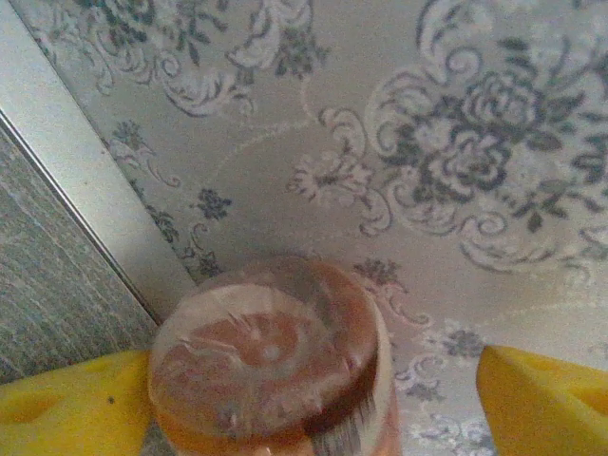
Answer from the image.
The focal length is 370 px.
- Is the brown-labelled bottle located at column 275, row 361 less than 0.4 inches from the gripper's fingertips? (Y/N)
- N
